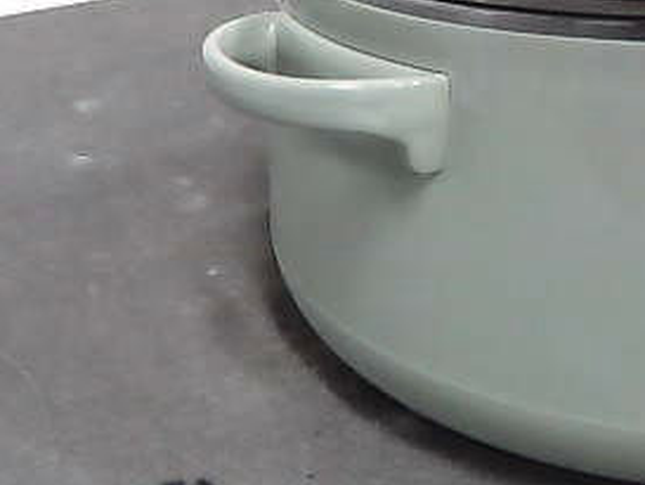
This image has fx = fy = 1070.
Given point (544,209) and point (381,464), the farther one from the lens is point (381,464).
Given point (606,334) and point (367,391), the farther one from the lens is point (367,391).
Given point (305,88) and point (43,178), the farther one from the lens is point (43,178).
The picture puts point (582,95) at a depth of 24 cm.
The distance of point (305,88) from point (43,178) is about 28 cm.
